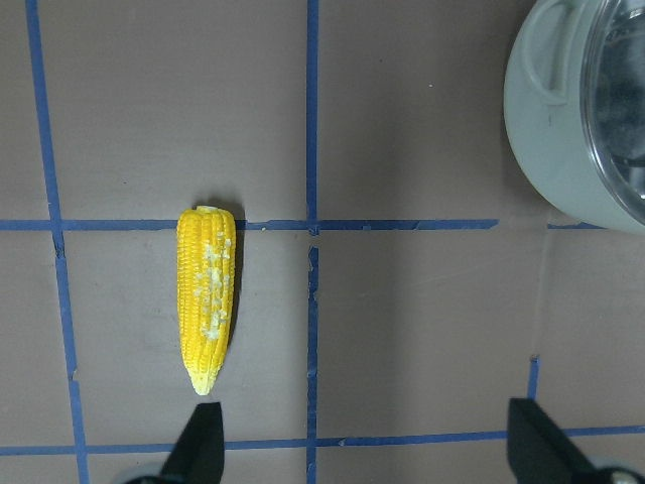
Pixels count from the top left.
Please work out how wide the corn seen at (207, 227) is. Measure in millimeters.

Probably around 48 mm.

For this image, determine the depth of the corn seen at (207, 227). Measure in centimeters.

Roughly 40.2 cm from the viewpoint.

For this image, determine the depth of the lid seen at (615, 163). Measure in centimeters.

34.5 cm, roughly.

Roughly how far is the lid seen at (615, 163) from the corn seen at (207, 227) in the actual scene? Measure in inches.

Roughly 12.8 in in a straight line.

